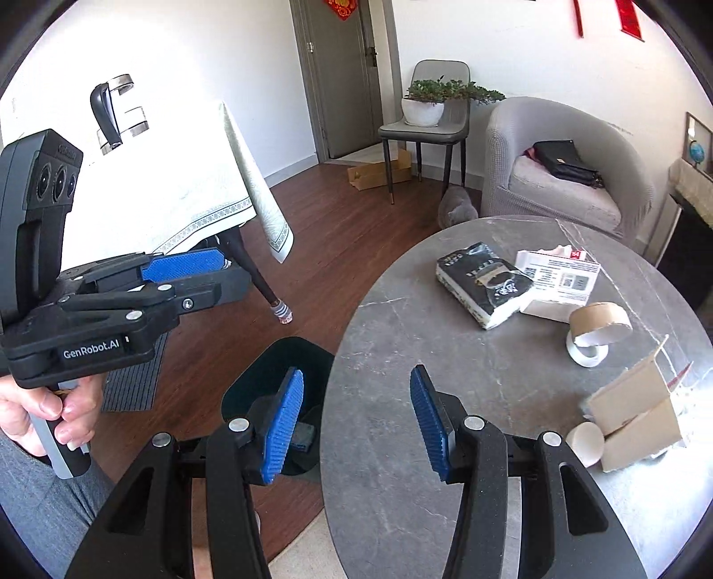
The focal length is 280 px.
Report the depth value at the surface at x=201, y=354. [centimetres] 86.4 cm
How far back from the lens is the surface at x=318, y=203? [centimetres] 156.7 cm
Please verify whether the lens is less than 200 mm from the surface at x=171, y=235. No
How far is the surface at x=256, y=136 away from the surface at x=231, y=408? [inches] 75.7 in
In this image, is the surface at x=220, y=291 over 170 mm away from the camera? No
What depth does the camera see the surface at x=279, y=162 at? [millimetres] 1926 mm
